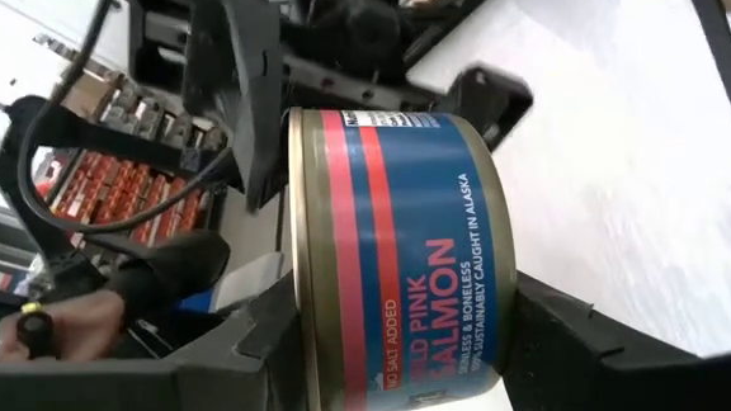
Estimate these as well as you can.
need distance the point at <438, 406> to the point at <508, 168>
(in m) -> Just about 0.231 metres.
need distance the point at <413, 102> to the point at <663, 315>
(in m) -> Just about 0.213 metres.
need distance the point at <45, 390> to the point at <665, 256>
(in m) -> Just about 0.328 metres.
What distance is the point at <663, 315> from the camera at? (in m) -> 0.260 metres or so.
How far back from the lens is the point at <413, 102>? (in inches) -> Its depth is about 7.9 inches.
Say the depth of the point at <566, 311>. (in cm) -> Around 7.5 centimetres.
